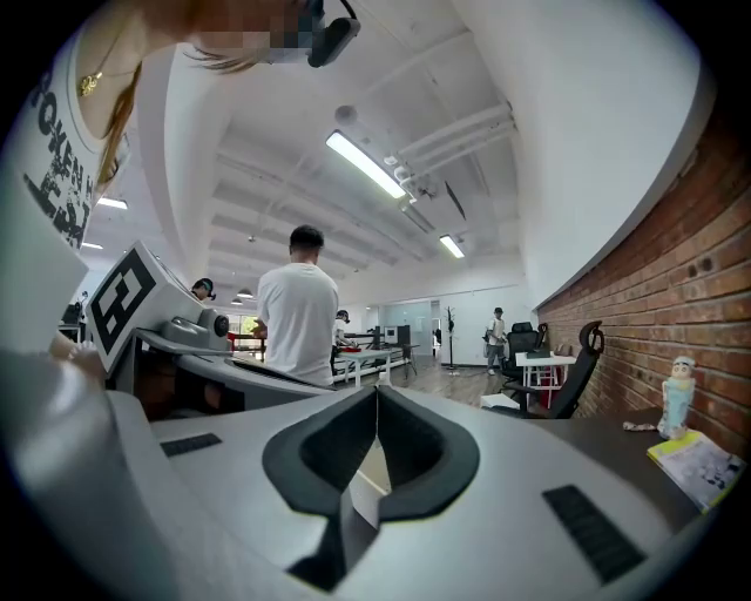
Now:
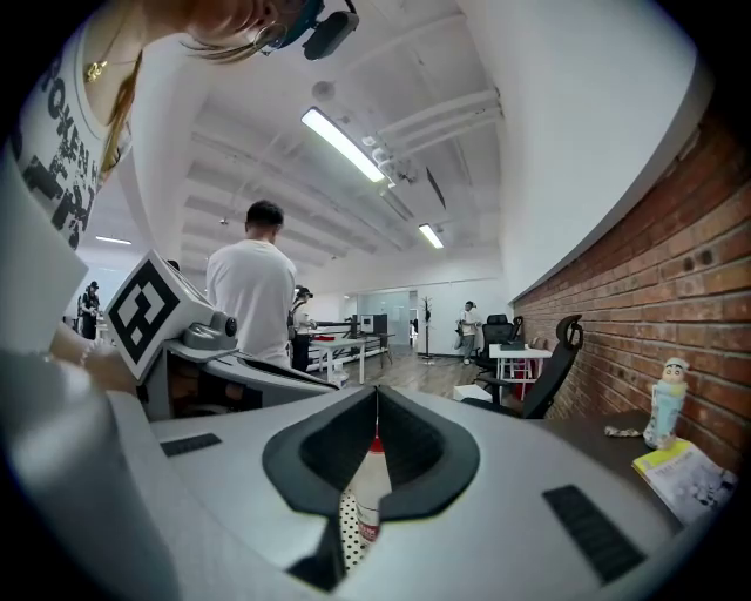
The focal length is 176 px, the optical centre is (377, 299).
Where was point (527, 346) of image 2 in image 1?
[552, 354]
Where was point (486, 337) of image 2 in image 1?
[512, 346]
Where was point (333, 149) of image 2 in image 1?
[355, 168]
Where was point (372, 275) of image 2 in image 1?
[394, 286]
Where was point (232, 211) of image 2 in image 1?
[259, 229]
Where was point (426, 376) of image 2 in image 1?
[451, 386]
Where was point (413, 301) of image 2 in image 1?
[435, 311]
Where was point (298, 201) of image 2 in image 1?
[322, 218]
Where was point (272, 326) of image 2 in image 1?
[321, 341]
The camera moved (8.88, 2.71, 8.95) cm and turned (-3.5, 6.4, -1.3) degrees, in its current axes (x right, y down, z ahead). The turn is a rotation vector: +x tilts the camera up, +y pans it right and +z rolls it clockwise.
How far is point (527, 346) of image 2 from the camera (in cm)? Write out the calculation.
Same point in image 1: (552, 354)
Lens distortion: too large to triangulate
Estimated depth ~ 157.0 cm
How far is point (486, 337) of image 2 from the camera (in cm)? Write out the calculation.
Same point in image 1: (512, 346)
Lens distortion: too large to triangulate
Estimated depth ~ 270.0 cm
